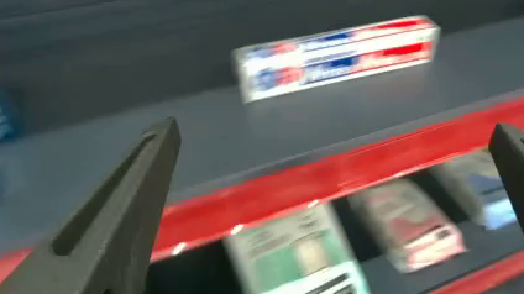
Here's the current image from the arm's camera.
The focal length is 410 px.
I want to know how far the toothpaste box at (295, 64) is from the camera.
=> 39.5 cm
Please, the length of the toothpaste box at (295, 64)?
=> 20.4 cm
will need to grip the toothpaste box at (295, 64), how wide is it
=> 4.9 cm
